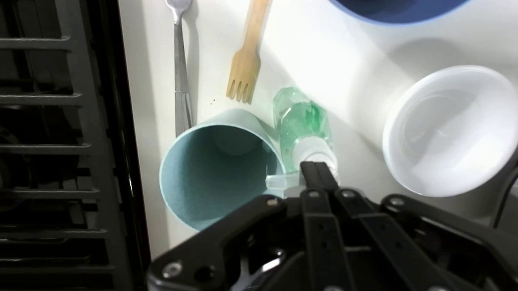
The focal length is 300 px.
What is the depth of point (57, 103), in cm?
28.8
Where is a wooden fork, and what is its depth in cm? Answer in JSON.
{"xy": [245, 64], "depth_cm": 30.6}
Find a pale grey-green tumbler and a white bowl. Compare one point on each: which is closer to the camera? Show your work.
Pale grey-green tumbler: pixel (217, 173), depth ~ 29.3 cm
White bowl: pixel (449, 133), depth ~ 32.9 cm
Comparison: 29.3 < 32.9
Closer: pale grey-green tumbler
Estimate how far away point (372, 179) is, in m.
0.353
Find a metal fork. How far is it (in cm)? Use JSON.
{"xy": [180, 64], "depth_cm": 30.0}
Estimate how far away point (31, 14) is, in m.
0.294
